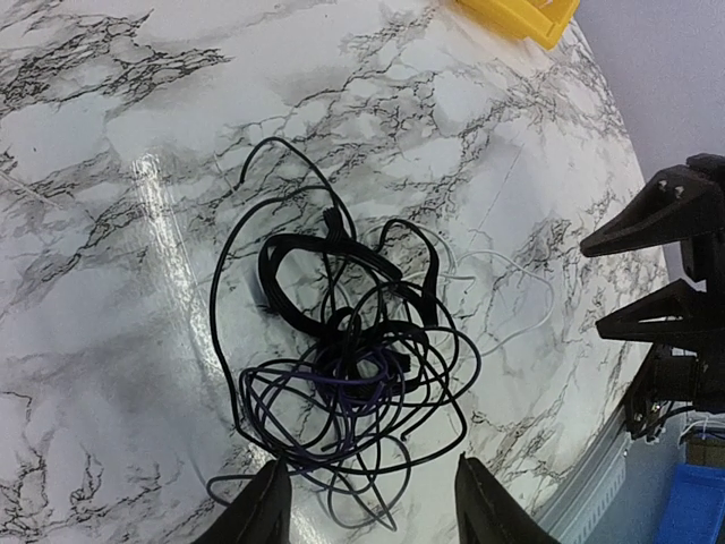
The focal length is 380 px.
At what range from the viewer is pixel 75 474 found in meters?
0.117

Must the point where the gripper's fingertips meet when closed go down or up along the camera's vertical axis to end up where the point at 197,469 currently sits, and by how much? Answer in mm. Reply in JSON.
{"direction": "down", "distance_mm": 33}

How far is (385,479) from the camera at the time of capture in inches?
7.63

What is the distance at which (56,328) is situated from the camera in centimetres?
12.3

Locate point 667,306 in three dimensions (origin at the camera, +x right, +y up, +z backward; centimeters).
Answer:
(18.2, -1.6, -18.5)

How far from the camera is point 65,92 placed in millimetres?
128

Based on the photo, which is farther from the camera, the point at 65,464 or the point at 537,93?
the point at 537,93

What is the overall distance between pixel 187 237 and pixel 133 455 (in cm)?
10.1

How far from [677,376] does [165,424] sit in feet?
1.737

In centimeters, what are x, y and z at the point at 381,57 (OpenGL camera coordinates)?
(0.7, 14.8, -22.6)

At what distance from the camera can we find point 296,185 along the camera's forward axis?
0.187 meters

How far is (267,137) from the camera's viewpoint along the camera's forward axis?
0.181 m

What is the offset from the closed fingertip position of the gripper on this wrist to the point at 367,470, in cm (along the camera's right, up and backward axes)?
(-0.2, -4.7, -9.0)

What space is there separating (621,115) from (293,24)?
535 millimetres

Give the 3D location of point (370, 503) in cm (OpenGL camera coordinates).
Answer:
(0.1, -12.4, -18.8)

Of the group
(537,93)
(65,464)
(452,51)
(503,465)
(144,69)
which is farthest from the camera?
(537,93)

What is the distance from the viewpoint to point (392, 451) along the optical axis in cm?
19.8

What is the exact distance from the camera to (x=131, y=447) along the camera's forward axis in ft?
0.437

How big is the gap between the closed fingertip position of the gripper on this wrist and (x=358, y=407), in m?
0.087

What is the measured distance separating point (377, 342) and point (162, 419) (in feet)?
0.349

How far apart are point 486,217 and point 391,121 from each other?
0.305 ft

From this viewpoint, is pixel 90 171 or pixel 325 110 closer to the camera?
pixel 90 171

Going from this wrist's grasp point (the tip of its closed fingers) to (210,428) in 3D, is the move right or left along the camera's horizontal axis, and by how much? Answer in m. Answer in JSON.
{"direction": "left", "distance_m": 0.073}

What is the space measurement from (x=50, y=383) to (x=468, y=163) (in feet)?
0.900

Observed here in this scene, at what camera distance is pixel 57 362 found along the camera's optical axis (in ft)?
0.398

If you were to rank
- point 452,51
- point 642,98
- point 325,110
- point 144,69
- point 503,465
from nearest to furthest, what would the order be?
point 144,69, point 325,110, point 503,465, point 452,51, point 642,98

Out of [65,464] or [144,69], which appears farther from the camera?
[144,69]
